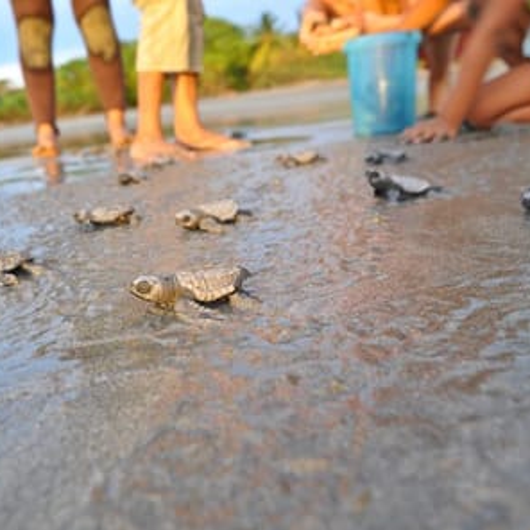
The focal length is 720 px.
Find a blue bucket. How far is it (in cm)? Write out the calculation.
Pixel: (382, 81)
Opposite edges: (378, 133), (385, 33)
Apparent size = sqrt((385 - 378)^2 + (133 - 33)^2) = 100 px
Physical size: about 27.0 cm
Depth = focal length * physical size / apparent size = 720 * 27.0 / 100 = 194.4 cm
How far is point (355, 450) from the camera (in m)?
0.658
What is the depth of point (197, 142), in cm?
212.0
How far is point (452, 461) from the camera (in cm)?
64.1
